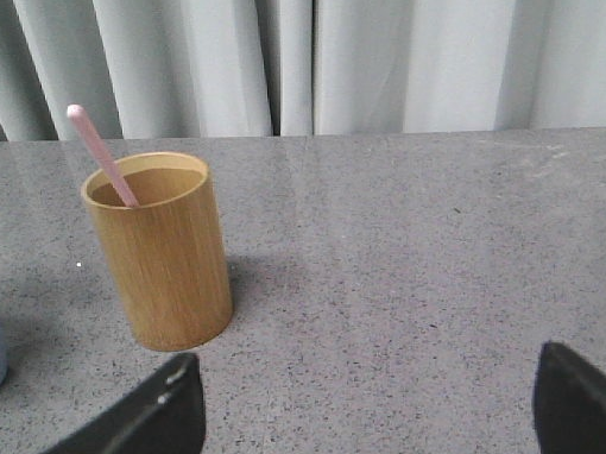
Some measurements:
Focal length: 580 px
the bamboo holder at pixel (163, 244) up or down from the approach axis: down
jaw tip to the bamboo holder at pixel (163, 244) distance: 30.4 cm
